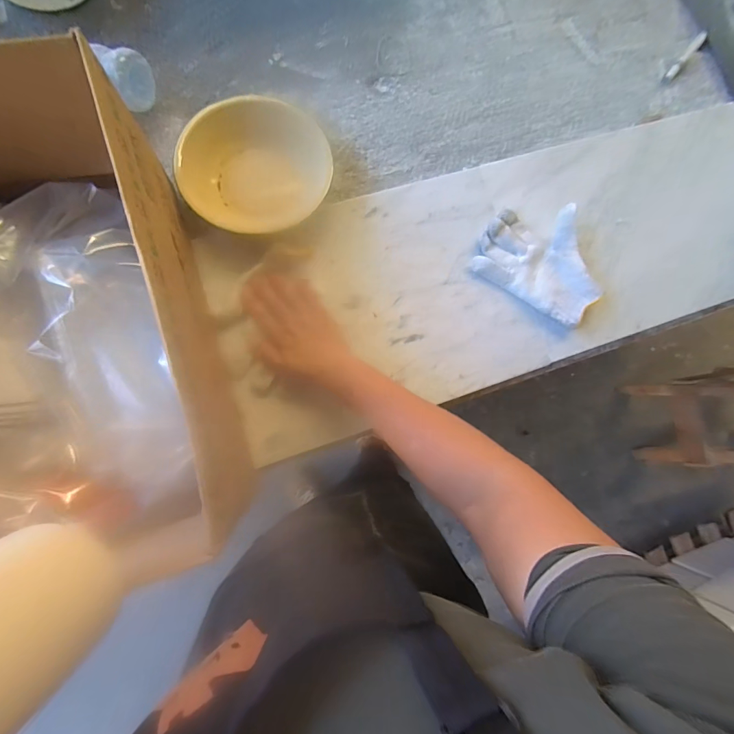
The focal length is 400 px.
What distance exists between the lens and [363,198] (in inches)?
21.51

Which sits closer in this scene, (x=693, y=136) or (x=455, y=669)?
(x=455, y=669)

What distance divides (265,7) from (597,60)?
0.514m

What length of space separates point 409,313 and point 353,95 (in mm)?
327

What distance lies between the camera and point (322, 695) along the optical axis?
197 millimetres

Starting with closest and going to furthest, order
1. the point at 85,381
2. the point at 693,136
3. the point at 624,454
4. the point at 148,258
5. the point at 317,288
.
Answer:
the point at 148,258 → the point at 85,381 → the point at 317,288 → the point at 693,136 → the point at 624,454

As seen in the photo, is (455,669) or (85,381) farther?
(85,381)

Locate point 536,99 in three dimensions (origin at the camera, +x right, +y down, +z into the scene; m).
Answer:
(0.258, -0.407, 0.602)

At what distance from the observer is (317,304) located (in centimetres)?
51.2

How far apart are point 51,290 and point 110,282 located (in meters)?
0.057

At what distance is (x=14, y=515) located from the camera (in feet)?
1.122

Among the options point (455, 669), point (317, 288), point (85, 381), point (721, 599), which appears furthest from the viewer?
point (721, 599)

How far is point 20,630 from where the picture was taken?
181mm

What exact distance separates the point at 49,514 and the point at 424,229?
52.6 centimetres

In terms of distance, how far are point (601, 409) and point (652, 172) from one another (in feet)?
4.071

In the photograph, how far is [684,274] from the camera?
0.610 m

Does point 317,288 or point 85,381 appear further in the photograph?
point 317,288

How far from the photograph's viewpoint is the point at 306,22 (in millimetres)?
574

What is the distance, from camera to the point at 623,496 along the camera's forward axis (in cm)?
162.7

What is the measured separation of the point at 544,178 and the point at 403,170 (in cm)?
20.4

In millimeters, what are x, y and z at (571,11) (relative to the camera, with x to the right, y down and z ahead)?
(321, -559, 622)

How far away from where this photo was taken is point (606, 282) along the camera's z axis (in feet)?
1.900

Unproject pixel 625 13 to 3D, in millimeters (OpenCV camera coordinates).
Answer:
(414, -566, 633)
